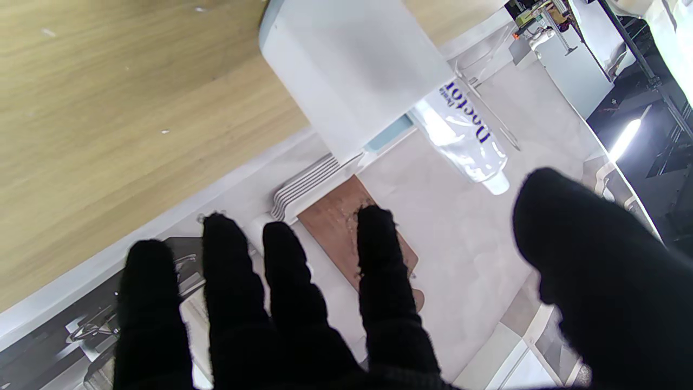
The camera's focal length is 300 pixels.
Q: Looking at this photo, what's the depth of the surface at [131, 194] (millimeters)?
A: 323 millimetres
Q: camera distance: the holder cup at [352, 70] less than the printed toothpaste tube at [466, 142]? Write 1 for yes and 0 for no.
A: 1
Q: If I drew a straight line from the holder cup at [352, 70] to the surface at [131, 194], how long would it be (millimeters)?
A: 285 millimetres
